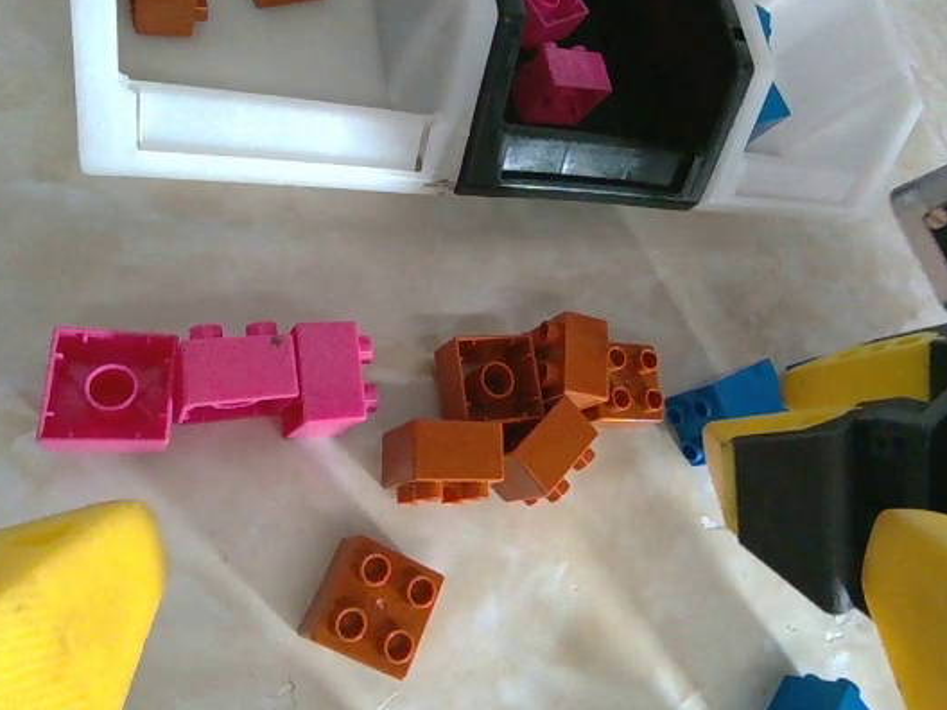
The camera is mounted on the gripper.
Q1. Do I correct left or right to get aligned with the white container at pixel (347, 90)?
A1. That's left.

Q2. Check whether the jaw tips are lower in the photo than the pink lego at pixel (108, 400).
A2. Yes.

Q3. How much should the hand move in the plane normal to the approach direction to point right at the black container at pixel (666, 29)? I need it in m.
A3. The gripper should go 0.070 m right and 0.036 m up.

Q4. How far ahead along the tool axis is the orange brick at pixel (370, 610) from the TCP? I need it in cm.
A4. 7.5 cm or so.

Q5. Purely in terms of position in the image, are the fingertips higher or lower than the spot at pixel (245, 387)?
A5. The fingertips are lower in the image.

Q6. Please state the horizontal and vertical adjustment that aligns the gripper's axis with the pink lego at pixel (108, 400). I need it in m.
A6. The alignment correction needed for the pink lego at pixel (108, 400) in the gripper frame is 0.112 m left and 0.042 m down.

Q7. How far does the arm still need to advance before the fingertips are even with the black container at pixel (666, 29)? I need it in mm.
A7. Around 274 mm forward.

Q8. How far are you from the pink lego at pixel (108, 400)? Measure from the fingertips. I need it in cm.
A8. It measures 15.0 cm.

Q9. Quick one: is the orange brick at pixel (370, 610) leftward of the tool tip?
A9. Yes

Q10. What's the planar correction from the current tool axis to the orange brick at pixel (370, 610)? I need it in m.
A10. The sideways and vertical offset from the gripper's axis to the orange brick at pixel (370, 610) is 0.042 m left and 0.106 m down.

